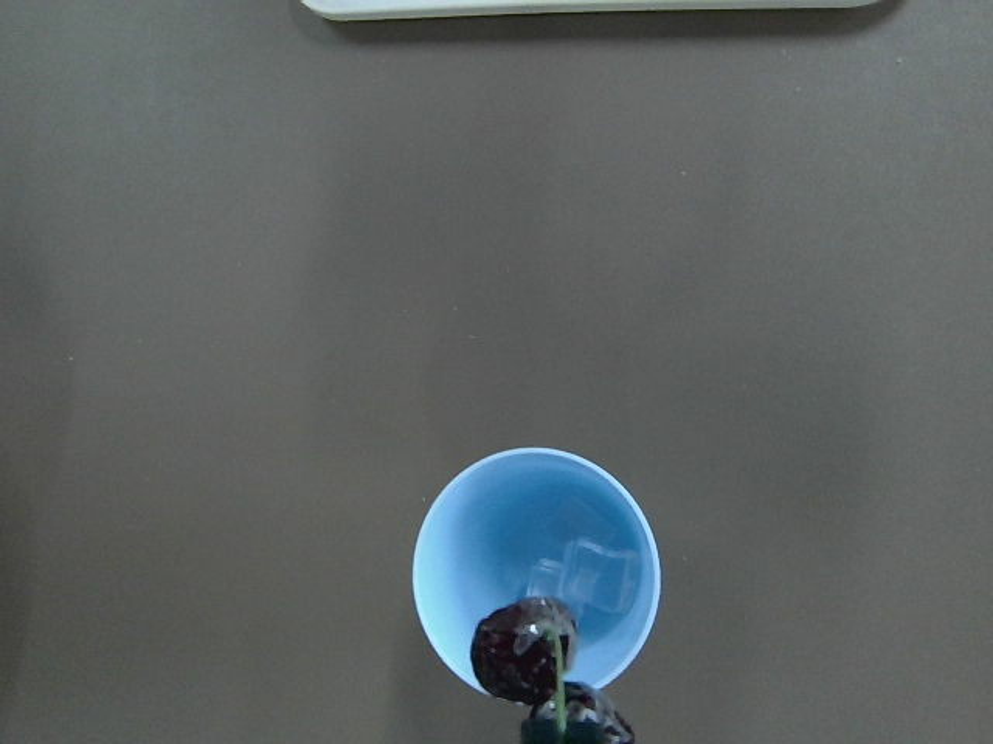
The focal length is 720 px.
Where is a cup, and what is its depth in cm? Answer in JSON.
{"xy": [532, 523], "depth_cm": 29.2}
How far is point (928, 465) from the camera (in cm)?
27.4
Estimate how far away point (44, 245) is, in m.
0.392
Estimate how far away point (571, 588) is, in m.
0.286
